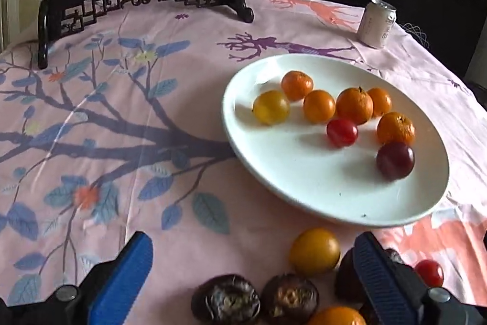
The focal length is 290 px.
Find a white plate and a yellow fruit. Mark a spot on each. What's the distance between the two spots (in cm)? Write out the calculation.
White plate: at (299, 180), depth ≈ 26.1 cm
Yellow fruit: at (271, 106), depth ≈ 28.7 cm
Gap in the image plane ≈ 7.5 cm
Depth gap = 28.7 − 26.1 = 2.6 cm
Total distance = √(gap in the image plane² + depth gap²) = √(7.5² + 2.6²) = 7.9 cm
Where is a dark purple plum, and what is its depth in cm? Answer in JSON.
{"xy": [395, 161], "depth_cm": 26.1}
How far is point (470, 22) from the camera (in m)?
1.107
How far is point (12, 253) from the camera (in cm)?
17.4
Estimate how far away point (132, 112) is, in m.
0.305
